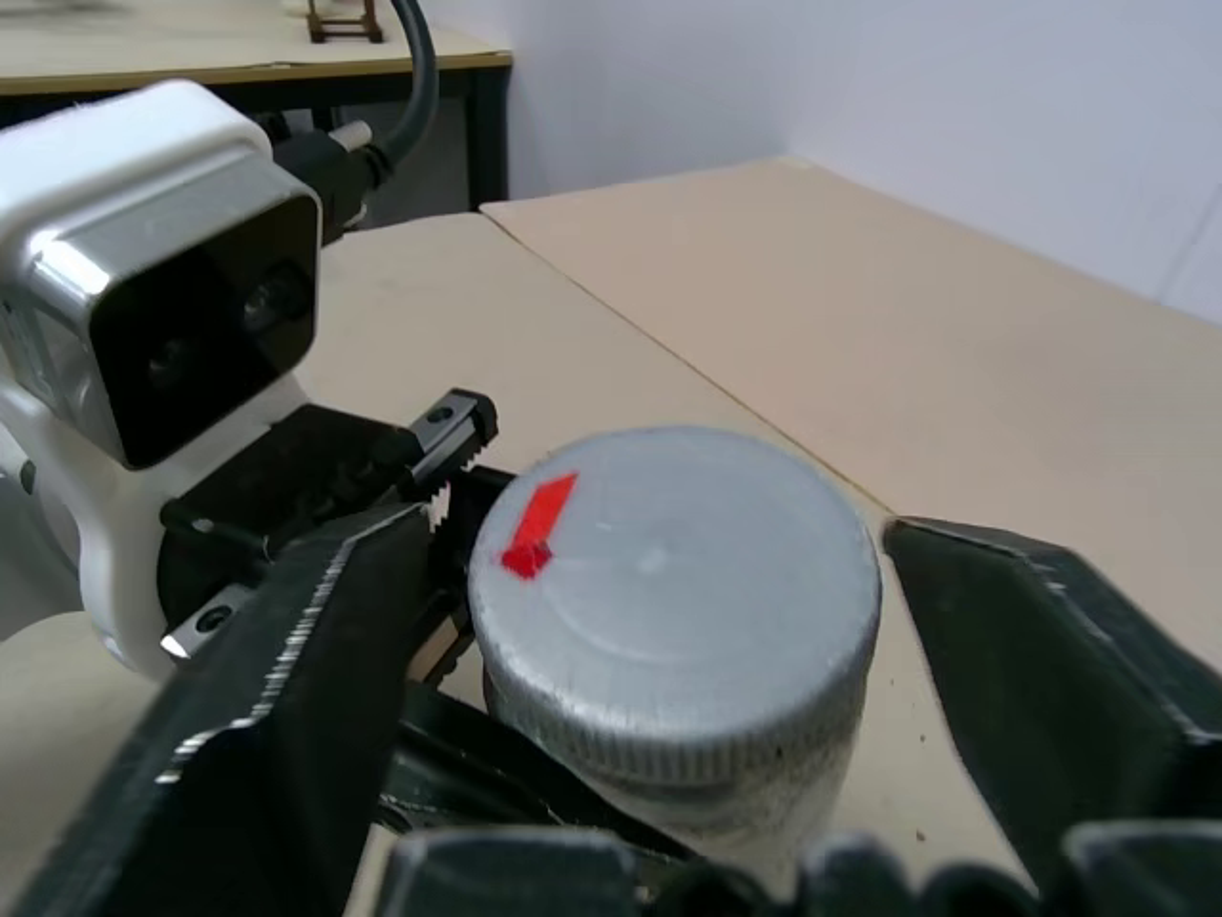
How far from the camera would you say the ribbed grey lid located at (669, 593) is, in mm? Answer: Roughly 83 mm from the viewpoint.
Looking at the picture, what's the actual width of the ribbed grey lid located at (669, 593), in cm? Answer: Maybe 4.9 cm.
